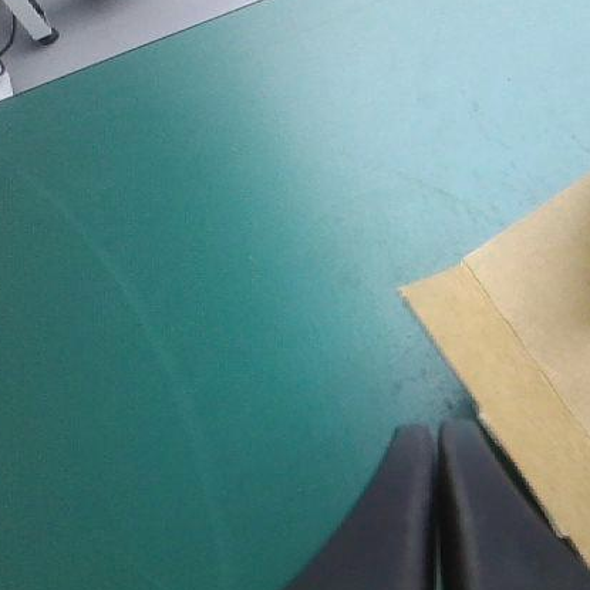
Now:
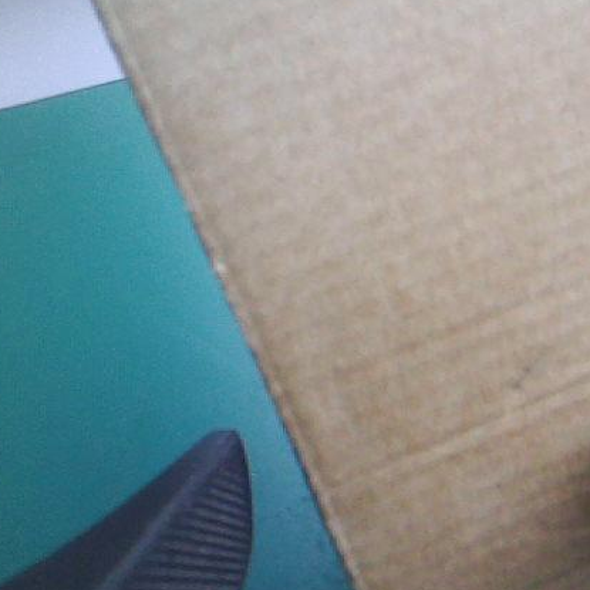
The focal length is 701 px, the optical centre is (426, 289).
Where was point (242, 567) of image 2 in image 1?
on the gripper
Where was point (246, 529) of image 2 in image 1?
on the gripper
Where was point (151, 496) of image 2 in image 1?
on the gripper
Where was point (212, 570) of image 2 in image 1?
on the gripper
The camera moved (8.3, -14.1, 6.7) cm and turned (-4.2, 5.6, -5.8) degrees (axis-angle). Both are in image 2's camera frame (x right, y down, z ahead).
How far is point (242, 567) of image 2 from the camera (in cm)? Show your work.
In image 1: it moves with the camera, so can't triangulate
Depth ≈ 11.4 cm
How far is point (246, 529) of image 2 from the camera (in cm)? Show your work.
In image 1: it moves with the camera, so can't triangulate
Depth ≈ 11.5 cm
